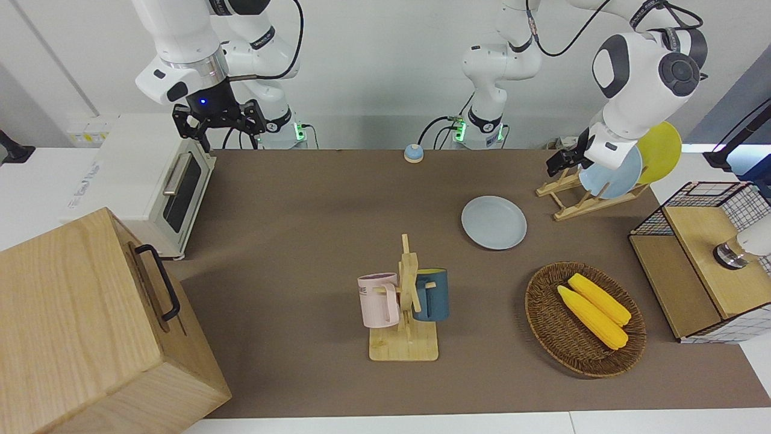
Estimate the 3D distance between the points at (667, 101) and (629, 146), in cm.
11.7
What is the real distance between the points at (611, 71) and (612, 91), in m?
0.035
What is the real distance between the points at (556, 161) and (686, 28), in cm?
30.8
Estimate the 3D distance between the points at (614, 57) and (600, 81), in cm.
4.6
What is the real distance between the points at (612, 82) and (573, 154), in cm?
18.3
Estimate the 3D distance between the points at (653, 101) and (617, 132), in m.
0.093
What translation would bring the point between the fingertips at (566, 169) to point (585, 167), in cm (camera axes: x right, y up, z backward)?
4.4, 0.6, 0.2
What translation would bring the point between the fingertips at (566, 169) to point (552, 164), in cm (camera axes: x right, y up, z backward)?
-6.2, 0.5, 5.9
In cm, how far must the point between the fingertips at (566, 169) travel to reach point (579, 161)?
8.8
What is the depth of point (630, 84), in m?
0.624
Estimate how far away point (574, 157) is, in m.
0.802
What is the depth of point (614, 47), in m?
0.641
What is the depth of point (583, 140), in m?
0.769
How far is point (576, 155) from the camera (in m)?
0.801
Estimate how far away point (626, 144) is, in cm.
69.2
